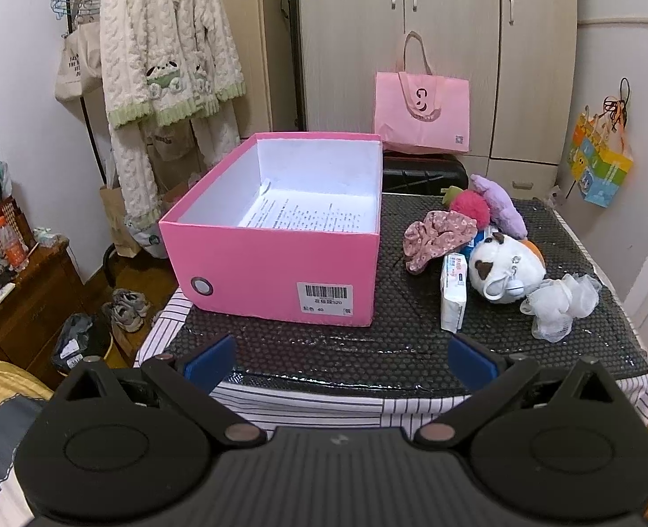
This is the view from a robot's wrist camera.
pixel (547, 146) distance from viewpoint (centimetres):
105.2
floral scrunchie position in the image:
(435, 238)
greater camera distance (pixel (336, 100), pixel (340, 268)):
pixel (336, 100)
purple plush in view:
YES
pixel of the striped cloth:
(289, 402)
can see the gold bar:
NO
